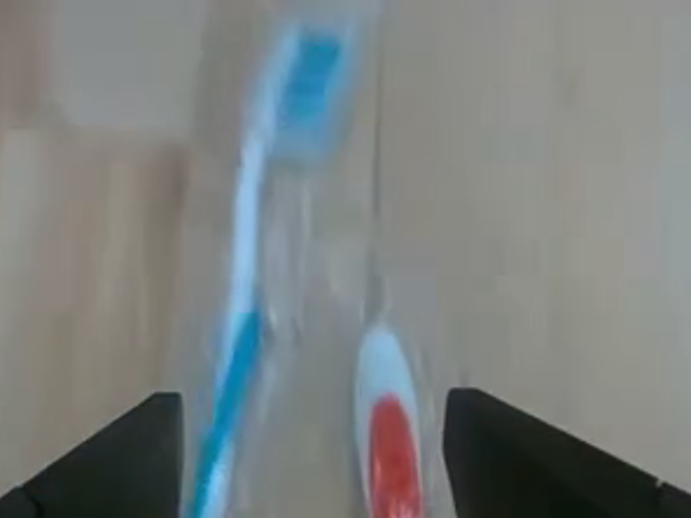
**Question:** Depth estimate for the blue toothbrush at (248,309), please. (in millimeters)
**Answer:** 169

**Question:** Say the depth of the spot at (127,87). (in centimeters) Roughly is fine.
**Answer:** 18

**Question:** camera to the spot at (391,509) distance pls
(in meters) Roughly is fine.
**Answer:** 0.16

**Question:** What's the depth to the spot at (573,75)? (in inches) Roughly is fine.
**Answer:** 8

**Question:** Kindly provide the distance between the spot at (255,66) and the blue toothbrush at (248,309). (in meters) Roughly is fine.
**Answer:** 0.06

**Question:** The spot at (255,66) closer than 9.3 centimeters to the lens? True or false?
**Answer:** False.

